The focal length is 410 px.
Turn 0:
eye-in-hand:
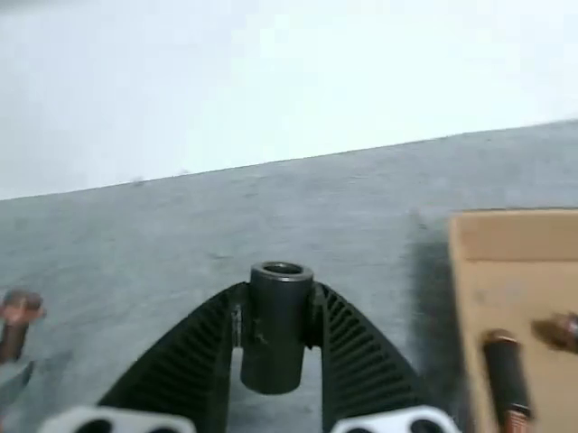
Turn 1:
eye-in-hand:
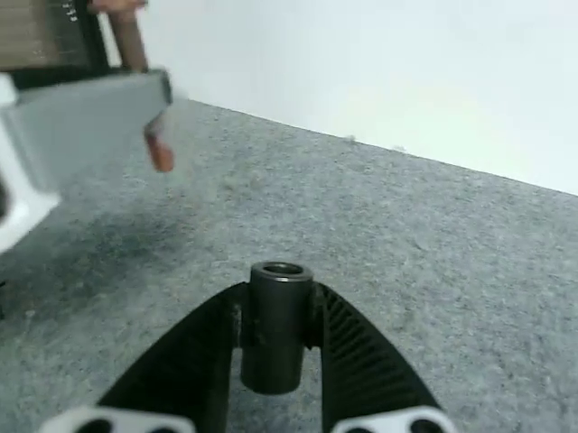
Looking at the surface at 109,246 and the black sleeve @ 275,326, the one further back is the surface at 109,246.
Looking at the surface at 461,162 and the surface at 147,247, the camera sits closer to the surface at 147,247.
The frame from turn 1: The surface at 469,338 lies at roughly 255 mm from the camera.
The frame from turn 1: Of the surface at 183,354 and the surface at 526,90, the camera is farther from the surface at 526,90.
